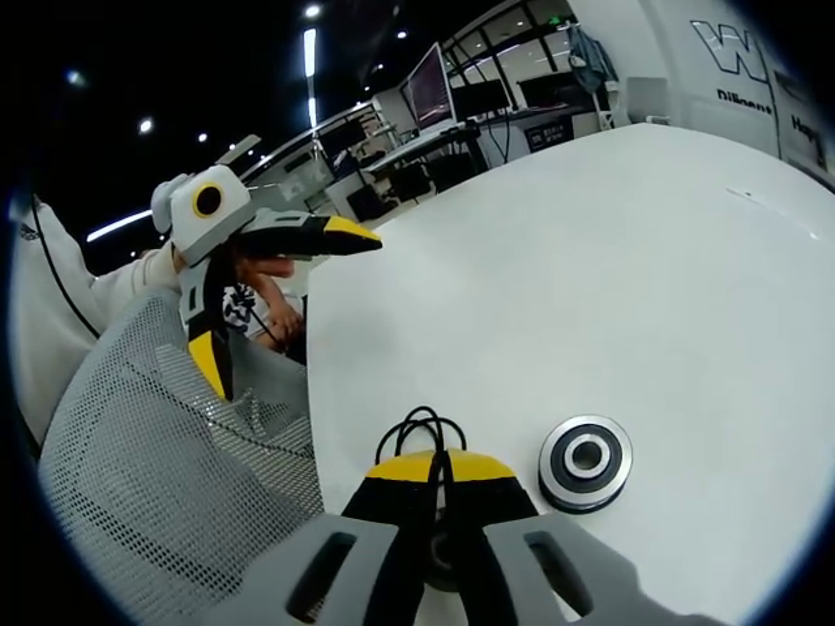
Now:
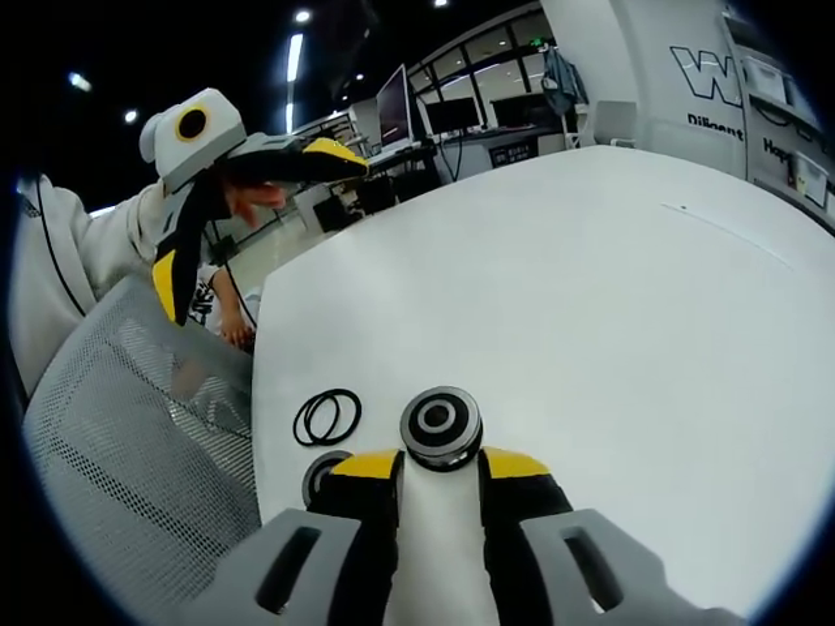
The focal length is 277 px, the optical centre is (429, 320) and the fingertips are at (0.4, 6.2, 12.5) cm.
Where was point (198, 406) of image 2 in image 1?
[242, 423]
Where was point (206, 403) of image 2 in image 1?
[250, 416]
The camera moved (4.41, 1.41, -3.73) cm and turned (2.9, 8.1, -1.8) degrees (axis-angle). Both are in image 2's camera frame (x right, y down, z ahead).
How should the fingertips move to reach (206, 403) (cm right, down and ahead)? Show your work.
Same point in image 1: (250, 416)
Lens distortion: too large to triangulate
Estimated depth ≈ 20.6 cm
Right of the camera ≈ -23.0 cm
Down from the camera ≈ 8.6 cm
From the fingertips = (right, down, depth) − fingertips = (-23.0, 8.6, 20.6) − (0.4, 6.2, 12.5) = (-23.4, 2.4, 8.1) cm
Would the fingertips close on that exact spot? no
